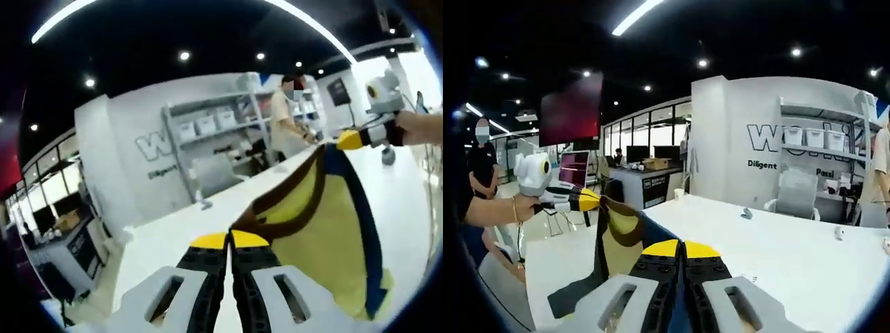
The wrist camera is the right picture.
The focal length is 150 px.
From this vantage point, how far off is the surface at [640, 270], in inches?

2.6 inches.

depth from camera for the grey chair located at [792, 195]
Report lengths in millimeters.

1235 millimeters.

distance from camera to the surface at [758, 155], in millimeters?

2266 millimeters.

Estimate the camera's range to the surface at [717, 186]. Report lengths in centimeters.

259.2 centimeters.

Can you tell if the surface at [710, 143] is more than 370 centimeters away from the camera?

No.

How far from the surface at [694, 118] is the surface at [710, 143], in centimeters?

60.4 centimeters.

